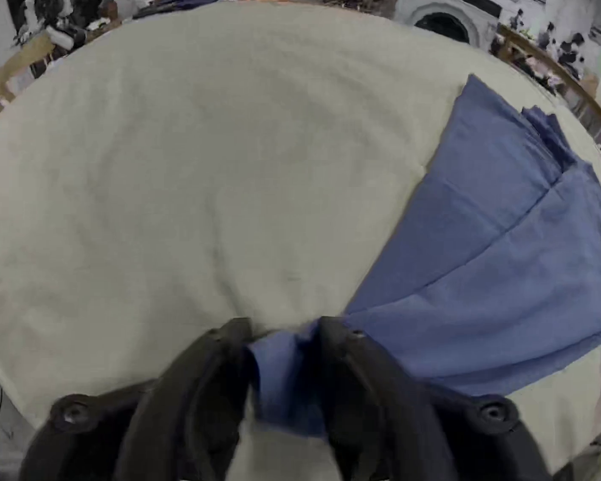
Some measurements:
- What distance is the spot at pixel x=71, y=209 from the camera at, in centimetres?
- 12.4 cm
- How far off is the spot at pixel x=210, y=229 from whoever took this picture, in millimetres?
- 129 mm
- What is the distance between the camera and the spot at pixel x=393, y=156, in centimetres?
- 16.7 cm
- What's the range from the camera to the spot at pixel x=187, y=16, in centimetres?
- 38.7 cm
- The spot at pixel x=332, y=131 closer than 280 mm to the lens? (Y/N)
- Y
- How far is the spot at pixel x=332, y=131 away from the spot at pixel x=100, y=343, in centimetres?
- 21.2 cm
